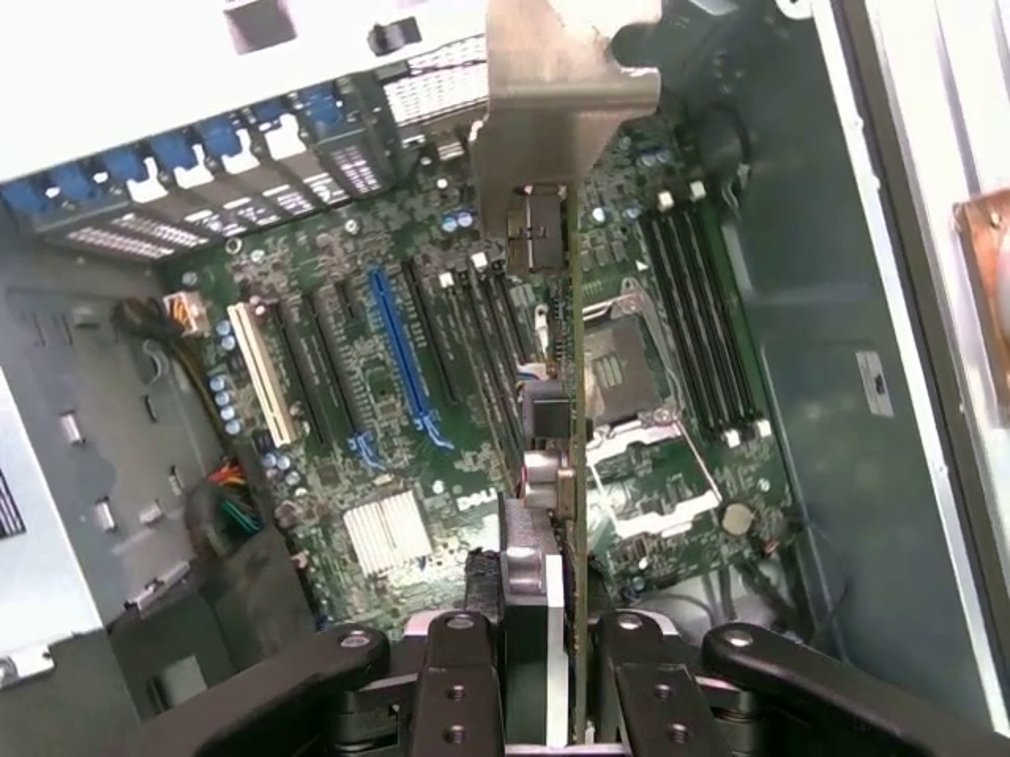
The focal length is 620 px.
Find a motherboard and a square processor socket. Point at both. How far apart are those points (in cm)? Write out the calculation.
Motherboard: at (370, 335), depth ~ 37.1 cm
Square processor socket: at (622, 390), depth ~ 38.0 cm
Gap in the image plane ~ 15.6 cm
Depth gap = 38.0 - 37.1 = 0.9 cm
Total distance = sqrt(gap in the image plane**2 + depth gap**2) = sqrt(15.6**2 + 0.9**2) = 15.6 cm
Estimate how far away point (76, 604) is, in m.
0.231
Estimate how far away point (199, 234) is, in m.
0.334
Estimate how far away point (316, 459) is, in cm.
37.5
